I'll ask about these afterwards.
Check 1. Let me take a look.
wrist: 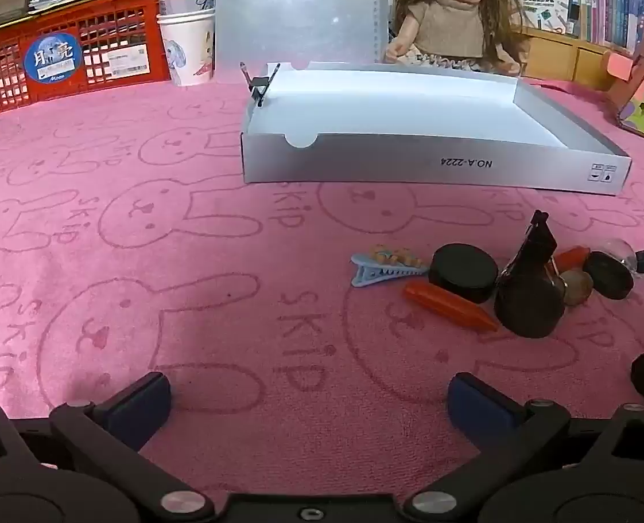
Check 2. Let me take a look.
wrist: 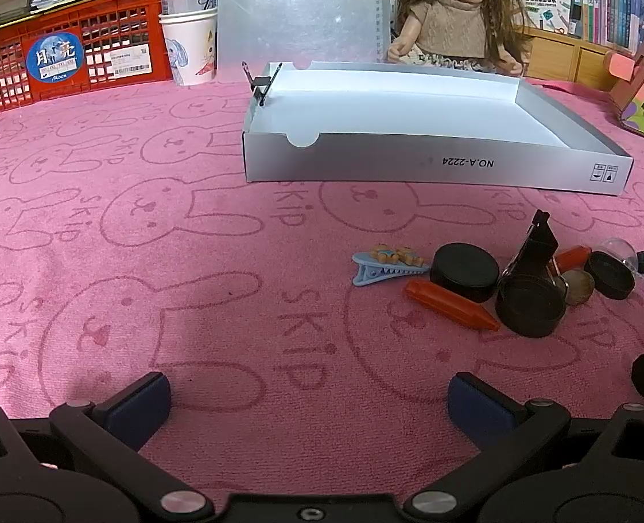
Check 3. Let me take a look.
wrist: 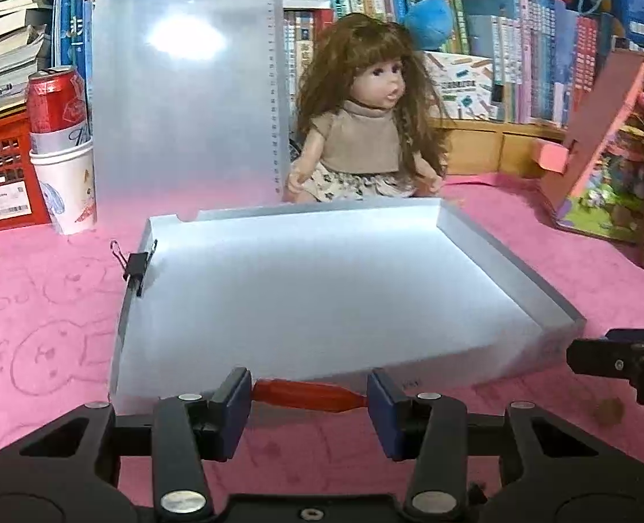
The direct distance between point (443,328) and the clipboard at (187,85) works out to thirty-seven centimetres.
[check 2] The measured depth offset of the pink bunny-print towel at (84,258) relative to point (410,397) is six centimetres.
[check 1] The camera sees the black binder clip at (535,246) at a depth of nineteen centimetres.
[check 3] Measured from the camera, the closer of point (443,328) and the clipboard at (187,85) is point (443,328).
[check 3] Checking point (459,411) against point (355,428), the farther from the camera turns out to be point (355,428).
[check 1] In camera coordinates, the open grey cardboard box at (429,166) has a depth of twenty-seven centimetres.
